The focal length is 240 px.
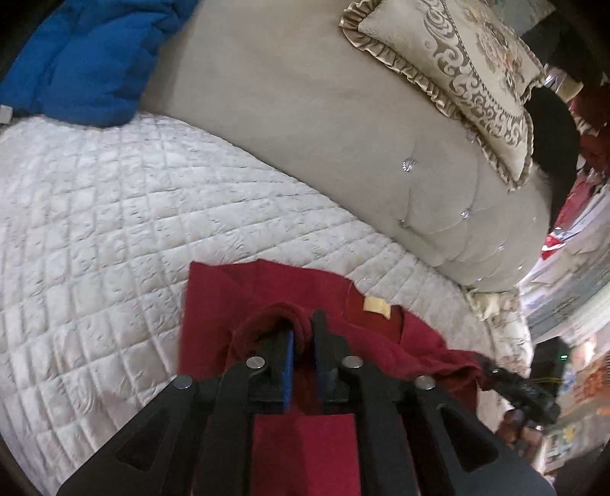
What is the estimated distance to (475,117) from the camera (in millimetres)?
251

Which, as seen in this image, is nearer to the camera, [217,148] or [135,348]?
[135,348]

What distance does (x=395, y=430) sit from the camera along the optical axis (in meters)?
0.04

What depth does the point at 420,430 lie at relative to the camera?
0.05 metres

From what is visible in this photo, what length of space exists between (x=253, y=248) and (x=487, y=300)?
2.129 feet

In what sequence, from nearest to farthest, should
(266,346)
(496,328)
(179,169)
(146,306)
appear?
1. (266,346)
2. (146,306)
3. (179,169)
4. (496,328)

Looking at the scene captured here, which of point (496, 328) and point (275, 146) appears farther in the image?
point (496, 328)

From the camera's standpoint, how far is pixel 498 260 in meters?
0.43

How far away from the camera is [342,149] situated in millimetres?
327

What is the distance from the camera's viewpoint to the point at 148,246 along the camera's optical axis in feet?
0.58

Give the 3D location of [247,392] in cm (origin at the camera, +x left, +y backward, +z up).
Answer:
(1.8, -6.2, -4.2)

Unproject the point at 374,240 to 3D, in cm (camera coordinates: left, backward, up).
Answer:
(-11.5, -37.6, 2.5)

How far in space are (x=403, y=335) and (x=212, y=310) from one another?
23.2 centimetres

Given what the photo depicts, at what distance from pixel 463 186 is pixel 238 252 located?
0.38m

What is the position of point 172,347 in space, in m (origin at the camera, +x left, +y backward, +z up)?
(0.102, -0.150, -0.071)

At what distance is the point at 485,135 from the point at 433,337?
34.9 centimetres

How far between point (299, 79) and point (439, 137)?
0.23 m

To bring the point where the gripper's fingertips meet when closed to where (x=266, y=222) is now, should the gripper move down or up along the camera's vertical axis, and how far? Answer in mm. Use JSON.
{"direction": "up", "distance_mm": 74}

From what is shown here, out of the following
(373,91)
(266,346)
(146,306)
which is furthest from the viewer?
(373,91)

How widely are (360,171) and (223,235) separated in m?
0.23

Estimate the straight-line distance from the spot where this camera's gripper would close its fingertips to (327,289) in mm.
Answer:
118

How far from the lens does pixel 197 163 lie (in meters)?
0.26

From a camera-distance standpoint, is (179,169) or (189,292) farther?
(179,169)

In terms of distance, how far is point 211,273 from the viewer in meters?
0.18

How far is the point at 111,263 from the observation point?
150 mm

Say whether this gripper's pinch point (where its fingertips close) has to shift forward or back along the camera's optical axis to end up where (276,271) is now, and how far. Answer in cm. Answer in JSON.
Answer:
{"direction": "forward", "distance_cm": 9.7}

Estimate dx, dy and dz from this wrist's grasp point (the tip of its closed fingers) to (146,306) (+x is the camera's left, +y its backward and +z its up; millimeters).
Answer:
(127, -23, -6)
